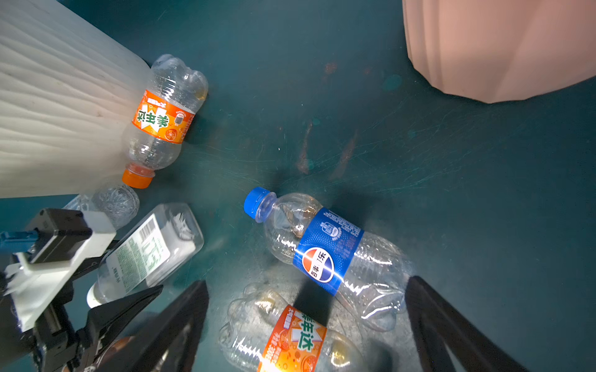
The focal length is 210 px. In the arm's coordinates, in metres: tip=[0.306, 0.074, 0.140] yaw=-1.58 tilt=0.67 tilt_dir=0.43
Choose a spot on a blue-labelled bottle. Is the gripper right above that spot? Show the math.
Blue-labelled bottle: pixel (325, 254)
Going straight down, the gripper lands at: (326, 251)
Error right in the image: about 0.000 m
Error up in the image: about -0.002 m
Image right, in the arm's axes = (cos(yaw), sin(yaw)) = (cos(-1.58), sin(-1.58)) = (-0.009, -1.000)
Image up, in the arm's axes = (-sin(yaw), cos(yaw)) = (1.000, -0.009)
Move = error right * image right + error up * image up = 0.000 * (-0.009, -1.000) + (-0.002) * (1.000, -0.009) = (-0.002, 0.000) m
New position = tip + move = (0.306, 0.074) + (-0.002, 0.000) = (0.304, 0.074) m
Distance to move = sqrt((-0.002)^2 + 0.000^2) = 0.002 m
Lined up (within 0.02 m)? 0.002 < 0.02, so yes
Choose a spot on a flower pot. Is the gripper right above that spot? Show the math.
Flower pot: pixel (500, 48)
Going straight down, the gripper lands at: (326, 251)
Error right in the image: about 0.102 m
Error up in the image: about 0.112 m
Image right, in the arm's axes = (cos(yaw), sin(yaw)) = (cos(-1.58), sin(-1.58)) = (-0.009, -1.000)
Image up, in the arm's axes = (-sin(yaw), cos(yaw)) = (1.000, -0.009)
Move = error right * image right + error up * image up = 0.102 * (-0.009, -1.000) + 0.112 * (1.000, -0.009) = (0.111, -0.103) m
New position = tip + move = (0.306, 0.074) + (0.111, -0.103) = (0.417, -0.029) m
Distance to move = sqrt(0.111^2 + (-0.103)^2) = 0.151 m
Lined up (within 0.02 m)? 0.151 >= 0.02, so no
